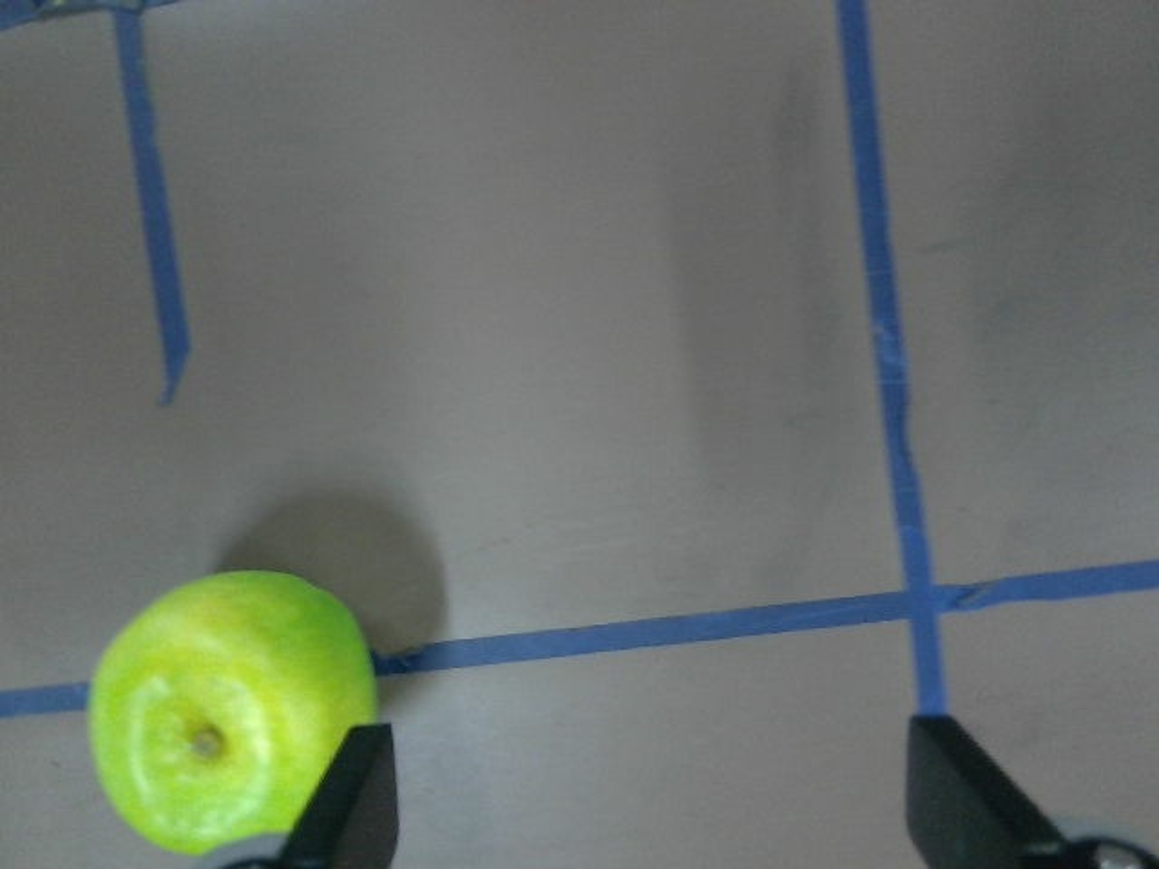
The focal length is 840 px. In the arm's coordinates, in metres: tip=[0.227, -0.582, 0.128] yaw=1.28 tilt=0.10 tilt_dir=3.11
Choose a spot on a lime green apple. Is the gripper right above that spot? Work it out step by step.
Lime green apple: at (227, 696)
Spot straight below the gripper: (631, 599)
Gap right in the picture ≈ -0.120 m
Gap up in the picture ≈ -0.015 m
Picture right, in the arm's axes = (cos(yaw), sin(yaw)) = (cos(1.28), sin(1.28)) = (0.287, 0.958)
Picture up, in the arm's axes = (-sin(yaw), cos(yaw)) = (-0.958, 0.287)
Move = gap right × picture right + gap up × picture up = -0.120 × (0.287, 0.958) + (-0.015) × (-0.958, 0.287) = (-0.020, -0.119) m
Goal = tip + move = (0.227, -0.582) + (-0.020, -0.119) = (0.207, -0.701) m
Length of the move = √((-0.020)² + (-0.119)²) = 0.121 m
Lined up (within 0.02 m)? 0.121 ≥ 0.02, so no
